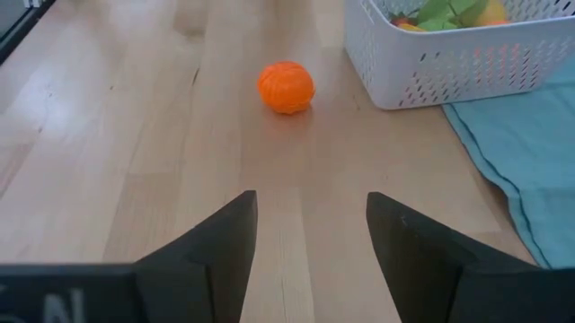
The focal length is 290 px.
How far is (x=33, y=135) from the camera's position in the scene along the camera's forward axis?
0.882 ft

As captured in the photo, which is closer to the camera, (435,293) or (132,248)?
(435,293)

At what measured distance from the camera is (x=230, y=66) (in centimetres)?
32.7

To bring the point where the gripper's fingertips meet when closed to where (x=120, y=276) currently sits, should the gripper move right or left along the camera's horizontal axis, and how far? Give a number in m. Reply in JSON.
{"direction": "left", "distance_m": 0.030}

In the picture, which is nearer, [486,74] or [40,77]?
[486,74]

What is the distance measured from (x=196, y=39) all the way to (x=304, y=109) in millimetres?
186

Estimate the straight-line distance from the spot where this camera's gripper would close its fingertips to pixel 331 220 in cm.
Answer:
11.3

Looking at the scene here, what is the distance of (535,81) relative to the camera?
10.64 inches

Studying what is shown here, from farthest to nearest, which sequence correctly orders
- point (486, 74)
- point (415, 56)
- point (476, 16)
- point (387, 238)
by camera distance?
1. point (476, 16)
2. point (486, 74)
3. point (415, 56)
4. point (387, 238)

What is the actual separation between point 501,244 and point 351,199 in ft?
0.353

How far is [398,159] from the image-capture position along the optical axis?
24.8 cm

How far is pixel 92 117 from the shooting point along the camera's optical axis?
28.2 cm

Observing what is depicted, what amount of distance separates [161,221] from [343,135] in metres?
0.167

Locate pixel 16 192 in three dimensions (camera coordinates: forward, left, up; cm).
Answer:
(23.2, 21.7, -2.7)

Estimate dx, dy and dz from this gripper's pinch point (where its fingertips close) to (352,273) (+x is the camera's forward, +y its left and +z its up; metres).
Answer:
(0.084, -0.033, -0.057)

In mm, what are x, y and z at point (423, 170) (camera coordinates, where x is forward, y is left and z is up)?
(242, -114, -9)

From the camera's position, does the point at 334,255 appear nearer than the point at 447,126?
Yes

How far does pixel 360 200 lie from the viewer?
0.226m

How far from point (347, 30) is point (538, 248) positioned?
259mm

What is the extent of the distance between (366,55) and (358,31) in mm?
26

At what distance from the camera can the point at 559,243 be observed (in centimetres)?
20.0

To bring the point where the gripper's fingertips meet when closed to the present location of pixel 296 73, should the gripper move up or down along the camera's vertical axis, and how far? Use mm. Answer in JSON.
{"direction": "up", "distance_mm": 96}

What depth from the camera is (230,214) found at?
83mm

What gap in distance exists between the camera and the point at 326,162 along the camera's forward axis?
0.247 meters

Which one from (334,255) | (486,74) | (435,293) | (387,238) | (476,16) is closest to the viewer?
(435,293)

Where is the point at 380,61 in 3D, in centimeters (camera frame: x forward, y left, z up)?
(24.8, -8.0, 8.3)

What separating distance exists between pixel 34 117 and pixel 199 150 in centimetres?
17.6
